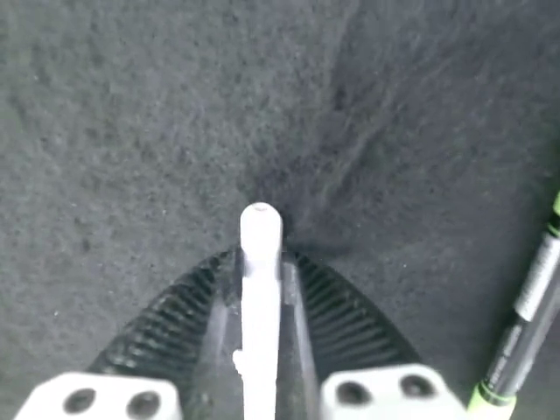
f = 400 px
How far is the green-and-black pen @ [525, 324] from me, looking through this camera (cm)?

12.2 cm.

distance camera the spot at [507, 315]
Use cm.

The camera is 12.8 cm from the spot at [507, 315].

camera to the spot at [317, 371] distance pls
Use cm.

Close to 8.3 cm.

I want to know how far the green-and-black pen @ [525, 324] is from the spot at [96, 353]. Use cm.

About 15.7 cm.

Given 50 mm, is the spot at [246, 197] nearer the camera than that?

No.

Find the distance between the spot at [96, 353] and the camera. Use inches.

Its depth is about 6.4 in.

